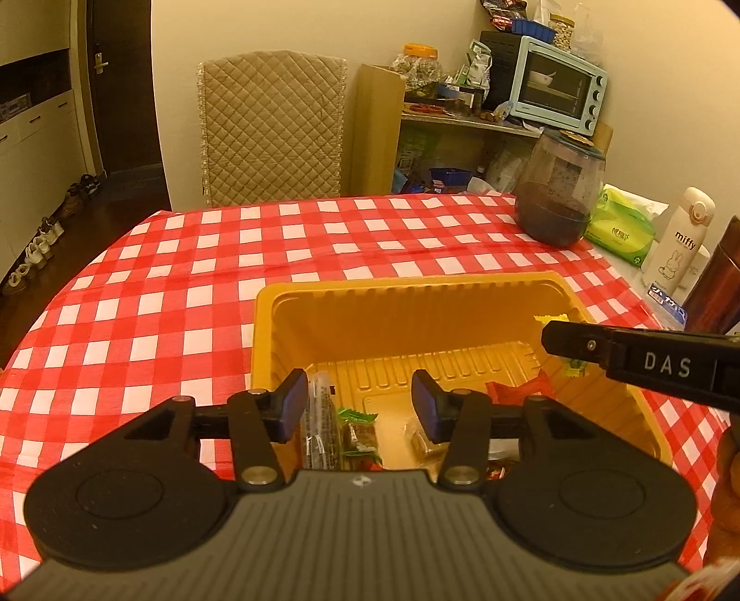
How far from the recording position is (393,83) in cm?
80.0

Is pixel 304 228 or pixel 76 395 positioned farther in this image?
pixel 304 228

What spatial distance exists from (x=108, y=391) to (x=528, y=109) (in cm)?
127.2

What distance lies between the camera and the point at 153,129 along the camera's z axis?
7.193ft

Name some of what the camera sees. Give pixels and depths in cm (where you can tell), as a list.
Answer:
- long clear-wrapped bar (319,416)
- checked tablecloth (185,278): 34.1 cm
- yellow tray (463,296): 27.6 cm

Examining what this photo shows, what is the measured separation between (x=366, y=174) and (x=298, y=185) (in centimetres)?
23.5

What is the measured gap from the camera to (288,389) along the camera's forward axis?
4.41 inches

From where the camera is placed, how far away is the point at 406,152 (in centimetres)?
124.9

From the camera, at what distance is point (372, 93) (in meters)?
0.947

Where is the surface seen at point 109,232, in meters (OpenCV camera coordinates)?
(-1.575, -0.370, 1.721)

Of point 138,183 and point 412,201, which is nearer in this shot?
point 412,201

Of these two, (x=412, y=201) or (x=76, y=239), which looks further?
(x=76, y=239)

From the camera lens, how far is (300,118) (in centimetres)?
91.1

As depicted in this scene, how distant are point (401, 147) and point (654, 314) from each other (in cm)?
107.7

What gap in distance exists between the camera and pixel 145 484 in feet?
0.162

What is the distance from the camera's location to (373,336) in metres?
0.278

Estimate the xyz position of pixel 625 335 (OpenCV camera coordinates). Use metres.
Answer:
(0.100, 0.017, 0.101)

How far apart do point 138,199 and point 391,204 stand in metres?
2.295
